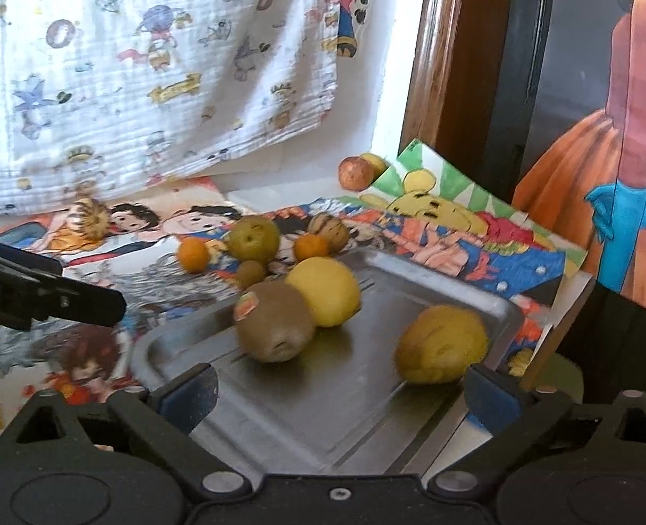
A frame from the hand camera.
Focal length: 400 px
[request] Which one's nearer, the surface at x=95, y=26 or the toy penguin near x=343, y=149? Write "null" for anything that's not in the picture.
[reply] null
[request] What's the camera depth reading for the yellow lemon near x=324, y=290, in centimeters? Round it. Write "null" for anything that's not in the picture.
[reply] About 31 centimetres.
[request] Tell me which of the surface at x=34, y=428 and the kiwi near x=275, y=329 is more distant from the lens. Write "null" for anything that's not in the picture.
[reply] I'd go with the kiwi near x=275, y=329.
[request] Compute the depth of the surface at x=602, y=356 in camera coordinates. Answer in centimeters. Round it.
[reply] Close to 71 centimetres.
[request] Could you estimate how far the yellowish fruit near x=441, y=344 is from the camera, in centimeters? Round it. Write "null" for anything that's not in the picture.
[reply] Around 24 centimetres.
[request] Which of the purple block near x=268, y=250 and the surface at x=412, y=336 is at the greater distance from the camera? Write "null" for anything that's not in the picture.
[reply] null
